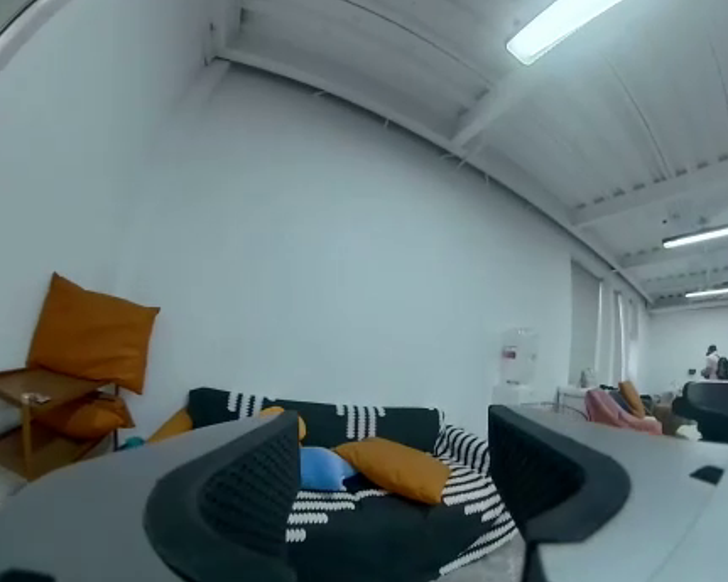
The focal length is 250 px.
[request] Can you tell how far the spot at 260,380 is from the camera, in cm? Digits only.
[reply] 130
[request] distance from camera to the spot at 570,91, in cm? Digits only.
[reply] 116
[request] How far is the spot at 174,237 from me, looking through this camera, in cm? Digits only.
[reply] 124
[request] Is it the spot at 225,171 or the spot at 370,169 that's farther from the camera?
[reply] spot at 370,169
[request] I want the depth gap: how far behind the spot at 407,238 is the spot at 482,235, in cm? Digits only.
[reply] 28
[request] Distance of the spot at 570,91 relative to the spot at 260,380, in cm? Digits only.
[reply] 272
